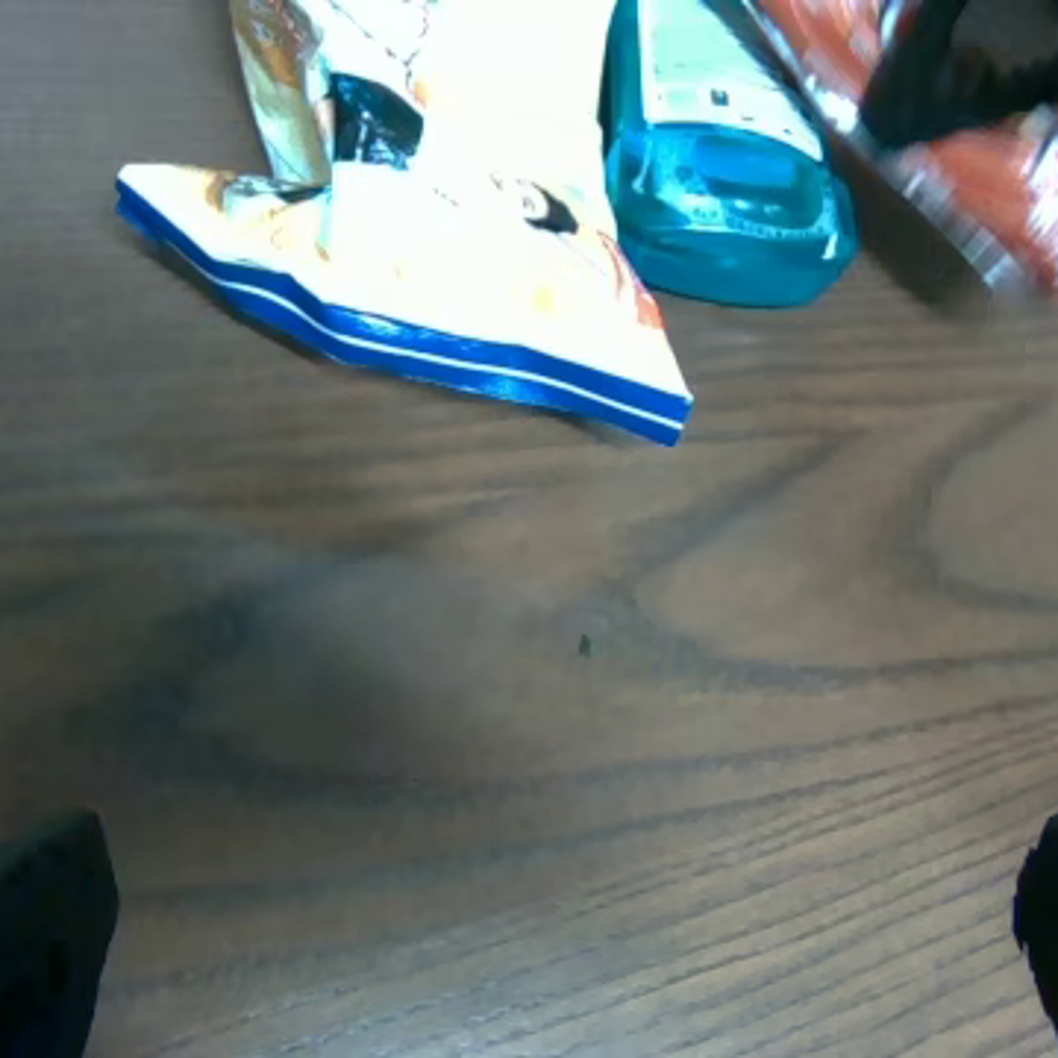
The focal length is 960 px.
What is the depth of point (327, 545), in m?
0.228
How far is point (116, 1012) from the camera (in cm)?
18.1
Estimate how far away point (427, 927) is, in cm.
20.3
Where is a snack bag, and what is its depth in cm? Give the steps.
Position in the image: (421, 251)
Edges: (130, 221), (612, 221)
Apparent size = 612 - 130 = 482 px
Physical size ≈ 11.7 cm
Distance = focal length * physical size / apparent size = 960 * 11.7 / 482 = 23.3 cm
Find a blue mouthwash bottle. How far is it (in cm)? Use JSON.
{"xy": [736, 218], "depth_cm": 26.5}
